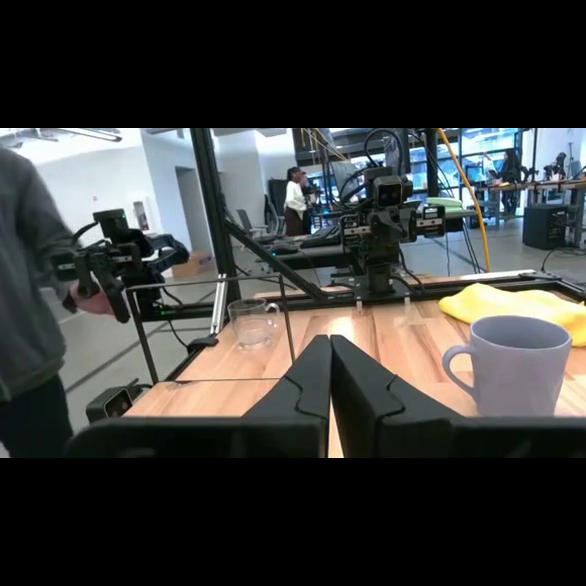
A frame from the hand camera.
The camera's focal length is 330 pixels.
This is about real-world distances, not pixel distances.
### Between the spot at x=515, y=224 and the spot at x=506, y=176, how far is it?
roughly 80.6 centimeters

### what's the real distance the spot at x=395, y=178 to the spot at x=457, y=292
Around 32.7 centimeters, point to point.

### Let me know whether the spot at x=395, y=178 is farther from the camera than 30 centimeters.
yep

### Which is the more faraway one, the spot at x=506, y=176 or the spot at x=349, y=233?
Farther: the spot at x=506, y=176

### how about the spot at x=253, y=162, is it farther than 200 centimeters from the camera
yep

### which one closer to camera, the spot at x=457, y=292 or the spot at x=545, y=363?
Closer: the spot at x=545, y=363

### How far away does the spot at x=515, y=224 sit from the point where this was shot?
It's about 484.7 centimeters away.

